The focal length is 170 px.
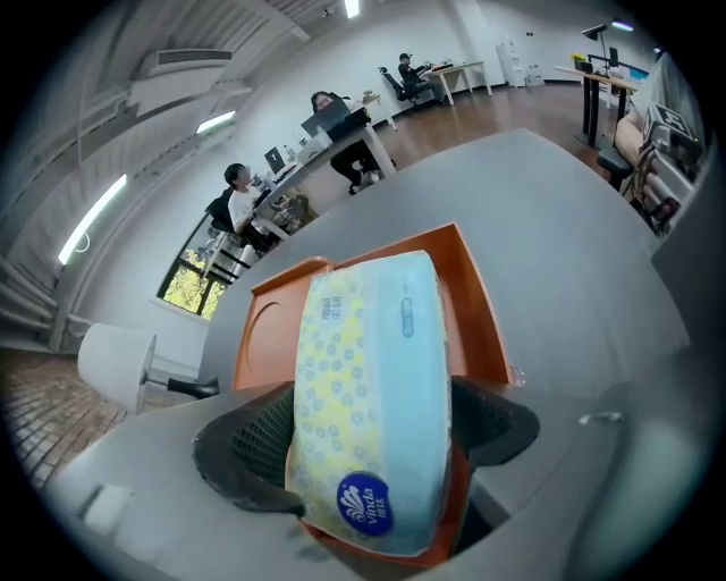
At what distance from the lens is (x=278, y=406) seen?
5.9 centimetres

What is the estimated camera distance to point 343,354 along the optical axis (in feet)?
0.23

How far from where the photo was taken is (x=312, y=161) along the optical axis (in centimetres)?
96.7

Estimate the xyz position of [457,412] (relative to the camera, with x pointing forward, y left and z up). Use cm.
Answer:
(6.6, -4.4, -5.8)

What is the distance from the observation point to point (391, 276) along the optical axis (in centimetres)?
8.1

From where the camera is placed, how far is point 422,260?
0.262 feet

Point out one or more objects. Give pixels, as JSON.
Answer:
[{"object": "box", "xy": [477, 308]}]

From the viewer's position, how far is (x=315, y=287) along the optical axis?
9.2 cm

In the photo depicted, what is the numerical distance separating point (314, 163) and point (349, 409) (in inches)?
53.18

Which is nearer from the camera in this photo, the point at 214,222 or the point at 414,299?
the point at 414,299

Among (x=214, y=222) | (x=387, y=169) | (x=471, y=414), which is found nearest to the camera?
(x=471, y=414)

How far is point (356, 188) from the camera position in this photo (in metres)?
1.91

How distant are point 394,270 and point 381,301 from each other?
0.02 m

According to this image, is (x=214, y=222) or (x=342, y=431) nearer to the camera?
(x=342, y=431)

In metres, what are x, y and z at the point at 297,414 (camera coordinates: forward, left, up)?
(0.066, 0.032, -0.057)

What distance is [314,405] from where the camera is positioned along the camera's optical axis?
0.214ft
